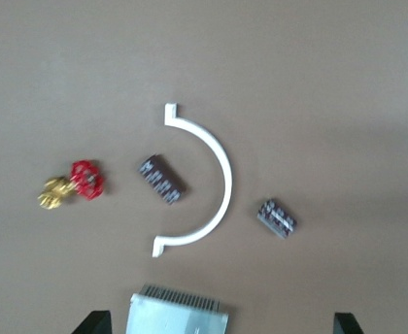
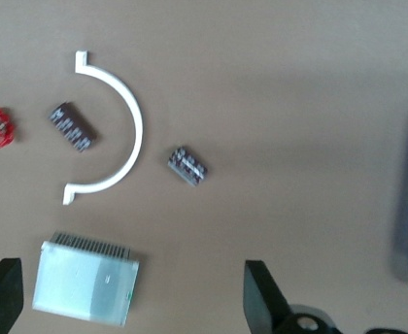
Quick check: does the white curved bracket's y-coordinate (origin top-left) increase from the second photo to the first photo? Yes.
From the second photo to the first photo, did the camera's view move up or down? Up.
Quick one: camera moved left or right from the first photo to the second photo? Right.
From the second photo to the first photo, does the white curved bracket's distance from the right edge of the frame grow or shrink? Shrink.
